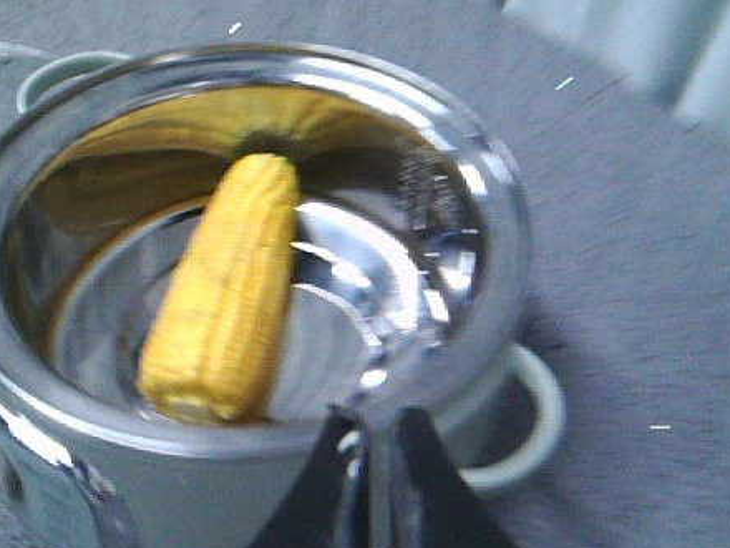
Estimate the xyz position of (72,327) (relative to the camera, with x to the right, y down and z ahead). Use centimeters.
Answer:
(-13.9, 2.5, 39.1)

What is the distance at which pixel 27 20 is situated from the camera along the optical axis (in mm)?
649

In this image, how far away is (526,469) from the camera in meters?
0.284

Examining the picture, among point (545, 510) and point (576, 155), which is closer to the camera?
point (545, 510)

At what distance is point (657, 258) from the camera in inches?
20.47

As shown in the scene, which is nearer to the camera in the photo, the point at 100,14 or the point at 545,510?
the point at 545,510

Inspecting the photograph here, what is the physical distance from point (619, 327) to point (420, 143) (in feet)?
0.584

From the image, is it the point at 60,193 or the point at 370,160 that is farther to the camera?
the point at 370,160

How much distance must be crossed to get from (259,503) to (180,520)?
0.030m

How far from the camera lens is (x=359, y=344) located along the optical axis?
0.423 metres

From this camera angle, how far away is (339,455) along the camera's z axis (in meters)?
0.096

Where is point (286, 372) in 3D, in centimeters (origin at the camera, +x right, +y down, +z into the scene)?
(-3.9, 4.9, 40.8)

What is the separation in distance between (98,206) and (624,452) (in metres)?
0.295

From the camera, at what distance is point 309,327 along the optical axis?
42.9 centimetres

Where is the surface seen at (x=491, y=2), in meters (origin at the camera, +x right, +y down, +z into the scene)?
(0.112, -0.239, 0.708)

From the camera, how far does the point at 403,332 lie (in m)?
0.406

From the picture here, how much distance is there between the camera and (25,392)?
10.76 inches

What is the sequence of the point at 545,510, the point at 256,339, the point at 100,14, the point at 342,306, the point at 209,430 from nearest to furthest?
the point at 209,430
the point at 256,339
the point at 545,510
the point at 342,306
the point at 100,14

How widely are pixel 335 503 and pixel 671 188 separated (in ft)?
1.745

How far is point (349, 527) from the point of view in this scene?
0.083m

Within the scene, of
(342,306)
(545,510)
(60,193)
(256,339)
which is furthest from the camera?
(342,306)

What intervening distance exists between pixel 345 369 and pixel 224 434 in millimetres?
149

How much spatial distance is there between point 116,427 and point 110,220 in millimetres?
169
